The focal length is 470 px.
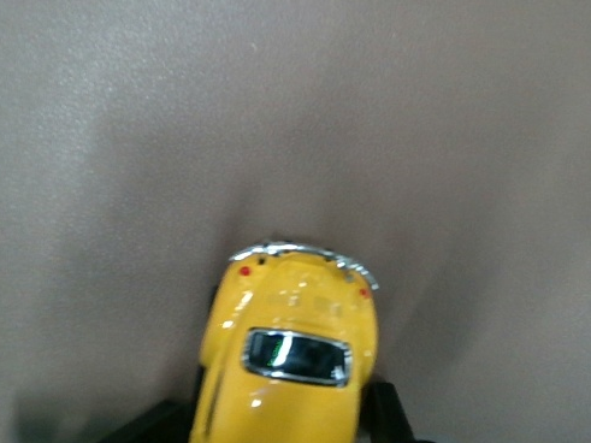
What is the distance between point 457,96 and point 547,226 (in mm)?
51

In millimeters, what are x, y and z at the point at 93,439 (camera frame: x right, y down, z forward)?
(-59, 64, 136)

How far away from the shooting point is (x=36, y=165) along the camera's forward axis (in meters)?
0.124

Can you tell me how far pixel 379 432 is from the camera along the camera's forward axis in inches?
5.19

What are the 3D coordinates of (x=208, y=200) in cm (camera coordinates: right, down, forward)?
(-2.4, -0.6, 13.1)

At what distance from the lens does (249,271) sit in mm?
124

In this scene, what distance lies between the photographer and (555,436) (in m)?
0.158

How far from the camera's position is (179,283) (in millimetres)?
133

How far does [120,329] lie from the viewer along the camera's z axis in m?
0.132

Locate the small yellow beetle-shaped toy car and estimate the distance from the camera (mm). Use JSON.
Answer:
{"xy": [284, 397], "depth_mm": 116}

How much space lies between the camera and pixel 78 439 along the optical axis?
0.136 m

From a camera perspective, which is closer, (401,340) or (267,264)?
(267,264)

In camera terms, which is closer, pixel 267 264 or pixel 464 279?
pixel 267 264

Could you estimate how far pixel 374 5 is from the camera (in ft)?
0.426

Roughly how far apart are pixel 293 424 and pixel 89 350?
0.201ft

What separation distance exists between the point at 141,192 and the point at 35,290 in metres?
0.039

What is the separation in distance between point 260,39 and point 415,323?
0.314 ft
